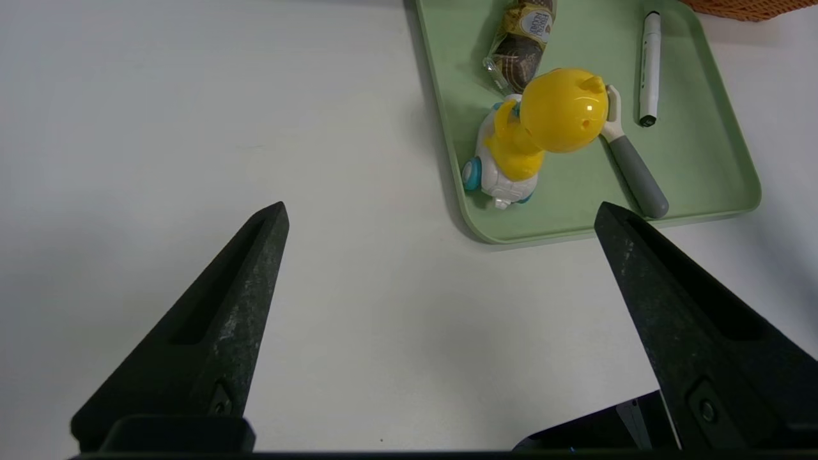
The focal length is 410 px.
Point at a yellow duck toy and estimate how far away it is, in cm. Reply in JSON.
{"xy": [549, 119], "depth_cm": 25.2}
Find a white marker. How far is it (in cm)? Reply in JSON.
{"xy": [652, 36], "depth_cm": 45.8}
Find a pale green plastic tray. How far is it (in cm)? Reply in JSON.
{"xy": [691, 147], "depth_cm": 45.1}
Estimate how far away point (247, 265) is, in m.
0.092
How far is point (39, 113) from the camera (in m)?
0.250
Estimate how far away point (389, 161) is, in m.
0.322
